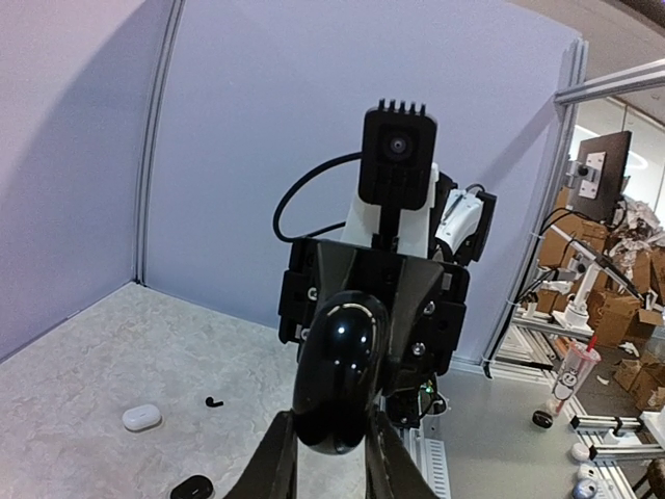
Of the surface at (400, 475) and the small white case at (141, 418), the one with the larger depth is the small white case at (141, 418).
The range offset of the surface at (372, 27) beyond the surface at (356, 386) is 637 millimeters.
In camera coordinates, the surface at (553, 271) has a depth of 784 millimeters.
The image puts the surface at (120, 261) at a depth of 866 millimeters.
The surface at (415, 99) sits 745 millimeters from the camera.
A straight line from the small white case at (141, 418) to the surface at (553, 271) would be 953 millimeters long.
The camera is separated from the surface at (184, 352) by 685 millimeters.
